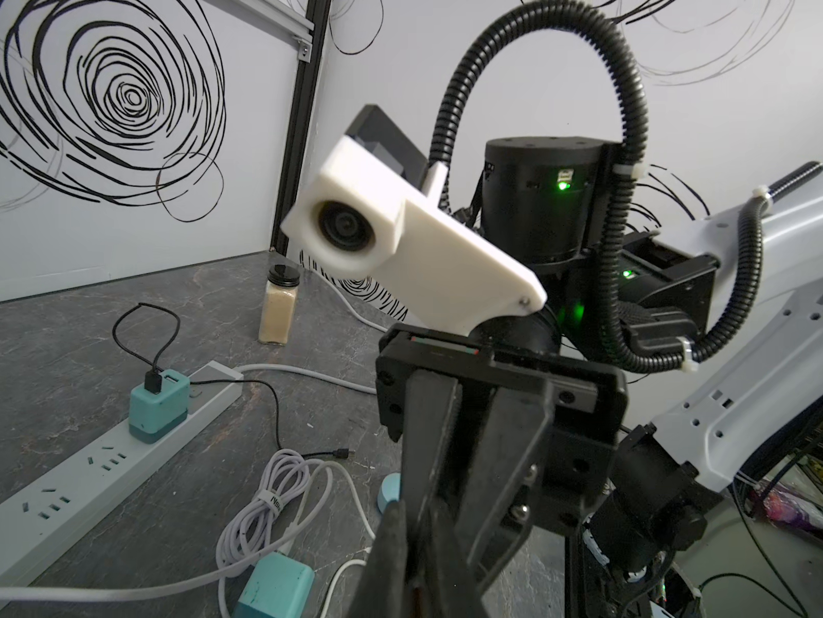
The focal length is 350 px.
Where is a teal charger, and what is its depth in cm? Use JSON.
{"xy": [157, 410], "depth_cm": 28.9}
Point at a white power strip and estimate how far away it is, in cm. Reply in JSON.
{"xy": [6, 548], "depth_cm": 21.8}
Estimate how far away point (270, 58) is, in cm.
63.6
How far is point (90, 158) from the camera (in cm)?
47.2
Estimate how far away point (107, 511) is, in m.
0.274
